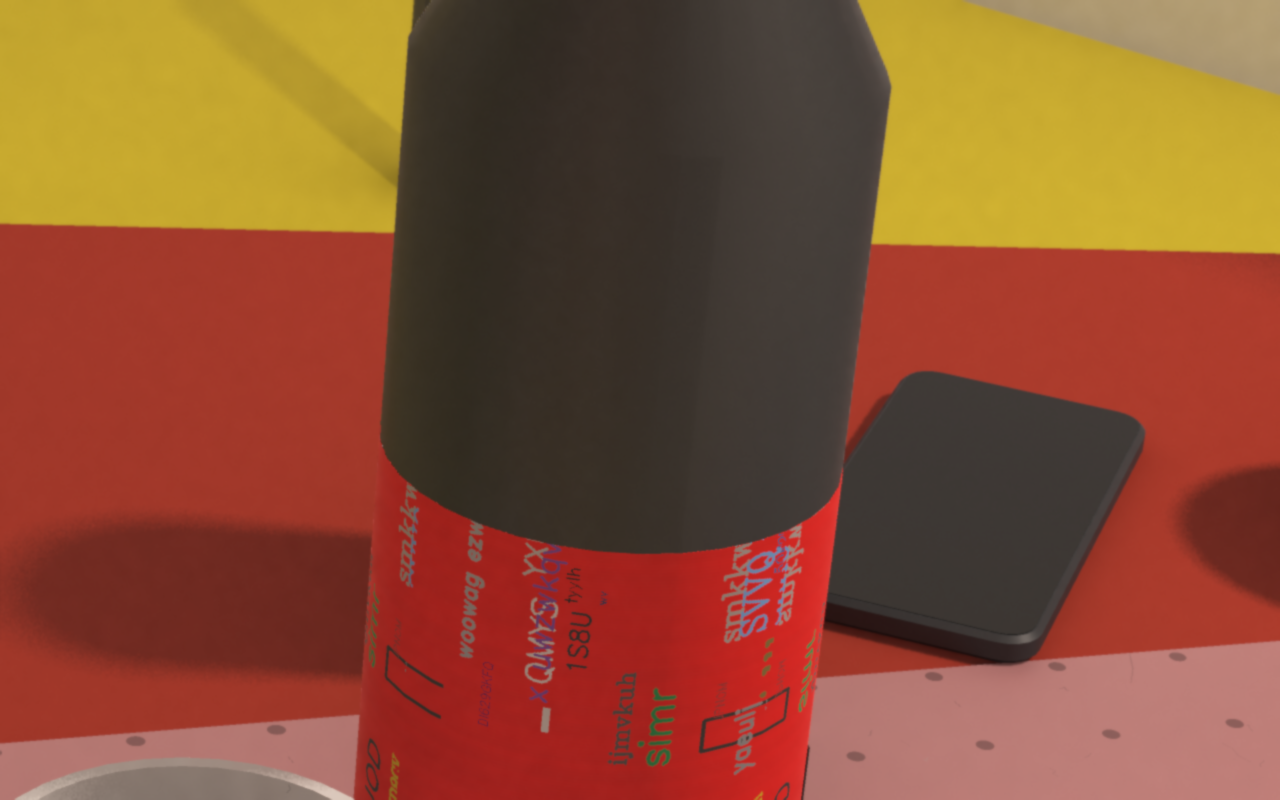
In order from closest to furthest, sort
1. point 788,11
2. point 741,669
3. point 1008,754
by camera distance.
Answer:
point 788,11
point 741,669
point 1008,754

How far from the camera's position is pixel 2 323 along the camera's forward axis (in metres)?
1.132

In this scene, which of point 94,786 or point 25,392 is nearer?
point 94,786

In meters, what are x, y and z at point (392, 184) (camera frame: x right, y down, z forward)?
(-0.231, -0.201, 3.669)

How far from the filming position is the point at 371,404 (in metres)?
1.107

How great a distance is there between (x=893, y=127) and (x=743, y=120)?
128.45 inches

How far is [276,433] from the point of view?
3.559ft

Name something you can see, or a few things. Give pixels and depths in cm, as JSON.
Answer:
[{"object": "phone", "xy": [973, 513], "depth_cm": 106.1}]

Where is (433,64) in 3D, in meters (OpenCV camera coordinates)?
(-0.036, -0.059, 0.692)

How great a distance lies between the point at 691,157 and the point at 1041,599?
372 mm

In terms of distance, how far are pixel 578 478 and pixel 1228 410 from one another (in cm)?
49.3

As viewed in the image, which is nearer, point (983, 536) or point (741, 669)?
point (741, 669)

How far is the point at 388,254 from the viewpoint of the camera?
1.202m

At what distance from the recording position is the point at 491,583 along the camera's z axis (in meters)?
0.713

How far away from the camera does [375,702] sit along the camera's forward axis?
749 millimetres

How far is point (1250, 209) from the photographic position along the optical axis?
381.2 centimetres

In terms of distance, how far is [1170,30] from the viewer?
4.157 m

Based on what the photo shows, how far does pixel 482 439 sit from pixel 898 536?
35.6 centimetres
